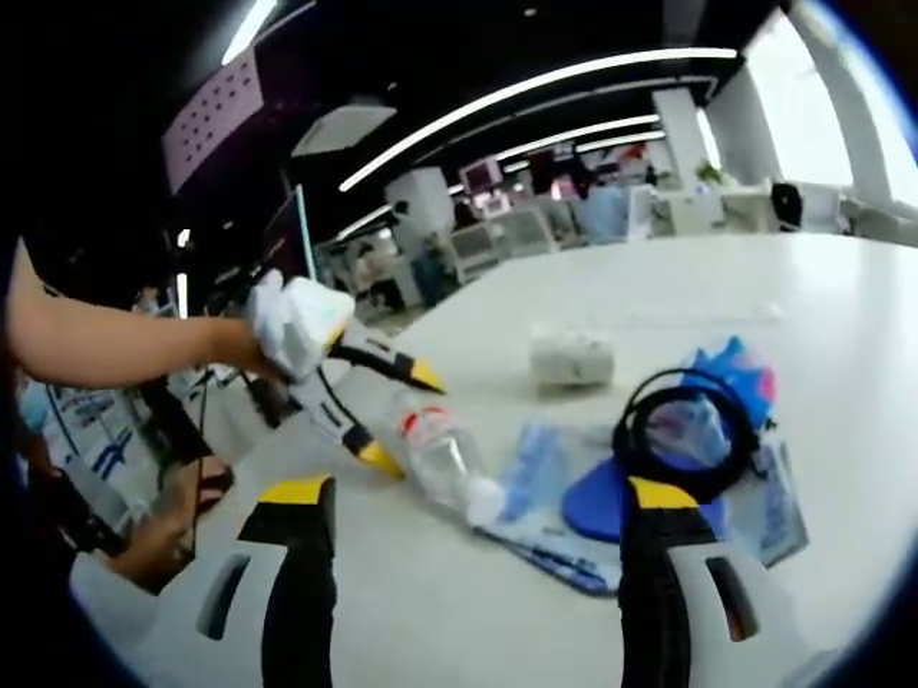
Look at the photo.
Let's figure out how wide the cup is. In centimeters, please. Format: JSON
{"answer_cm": 5.3}

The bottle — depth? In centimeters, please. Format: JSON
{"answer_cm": 21.2}

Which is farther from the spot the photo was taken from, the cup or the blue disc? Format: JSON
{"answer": "cup"}

